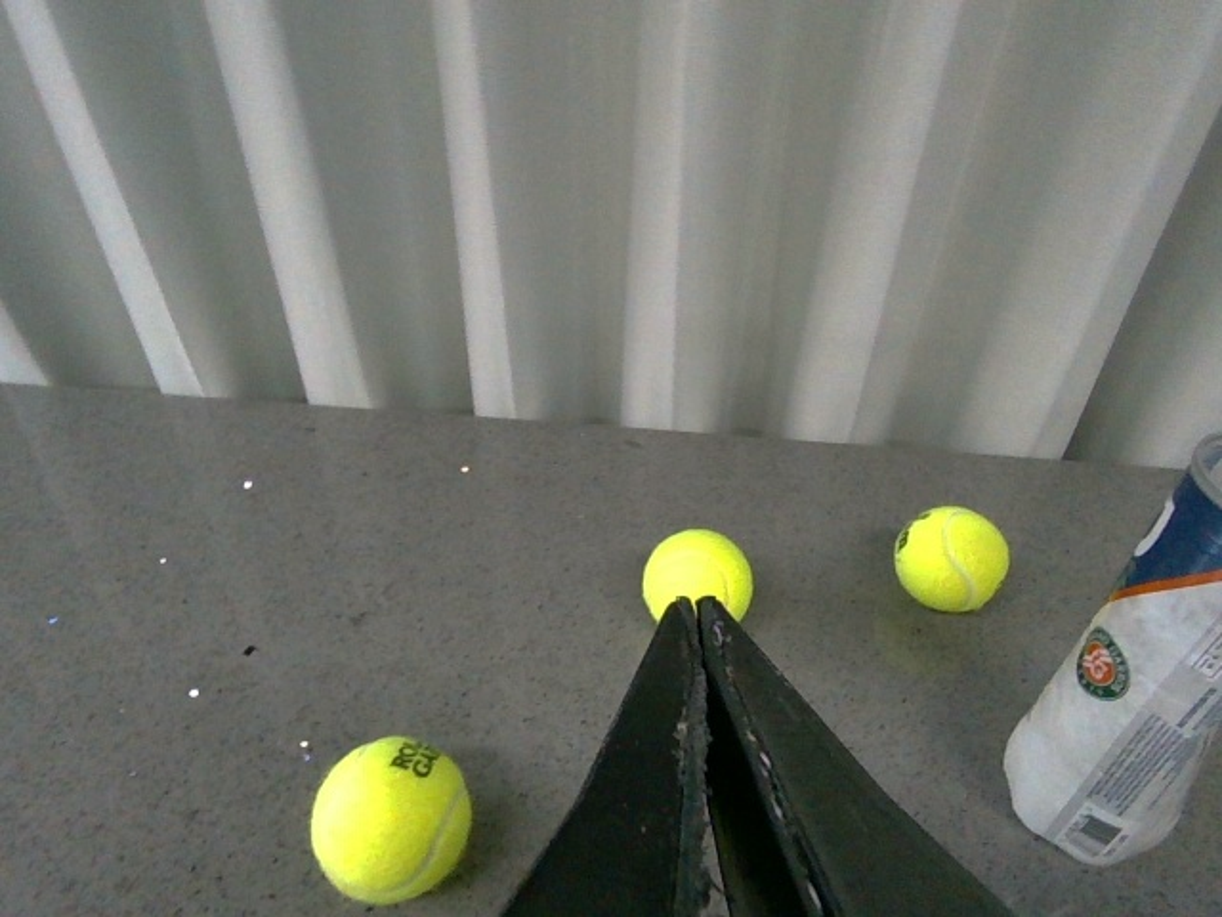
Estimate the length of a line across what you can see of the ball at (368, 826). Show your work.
Actual size ≈ 6.4 cm
Edges: (312, 846), (466, 794)
Size in pixels = √((466 - 312)² + (846 - 794)²) = 163 px
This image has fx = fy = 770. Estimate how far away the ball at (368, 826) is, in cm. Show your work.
Distance from the camera = focal length · actual size / size in pixels = 770 · 6.4 / 163 = 30.2 cm
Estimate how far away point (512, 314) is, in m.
0.624
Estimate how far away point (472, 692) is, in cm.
43.3
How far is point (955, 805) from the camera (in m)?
0.387
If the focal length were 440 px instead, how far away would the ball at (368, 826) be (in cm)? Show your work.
Distance from the camera = focal length · actual size / size in pixels = 440 · 6.4 / 163 = 17.3 cm
